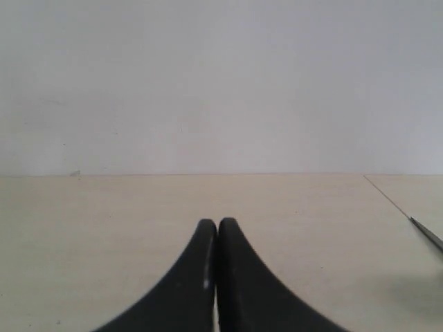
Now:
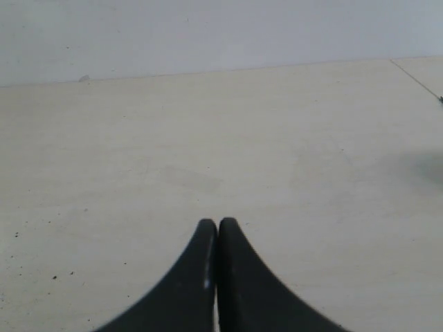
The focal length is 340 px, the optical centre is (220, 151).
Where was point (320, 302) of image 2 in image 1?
out of view
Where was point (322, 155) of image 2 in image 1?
[302, 273]
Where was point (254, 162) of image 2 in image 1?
hidden
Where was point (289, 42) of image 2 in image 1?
[272, 153]
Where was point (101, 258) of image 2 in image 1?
out of view
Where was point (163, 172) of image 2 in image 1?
[143, 282]
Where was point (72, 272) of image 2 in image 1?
out of view
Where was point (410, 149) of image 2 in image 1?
[385, 271]
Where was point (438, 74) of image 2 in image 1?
[408, 193]
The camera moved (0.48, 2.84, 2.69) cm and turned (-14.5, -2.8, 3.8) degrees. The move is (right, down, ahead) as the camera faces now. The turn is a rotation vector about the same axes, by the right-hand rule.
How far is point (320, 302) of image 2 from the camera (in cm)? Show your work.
Match in image 1: out of view, so can't triangulate
Depth ≈ 27.2 cm
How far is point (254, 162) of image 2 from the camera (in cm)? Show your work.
Match in image 1: hidden, so can't triangulate
Depth ≈ 42.4 cm
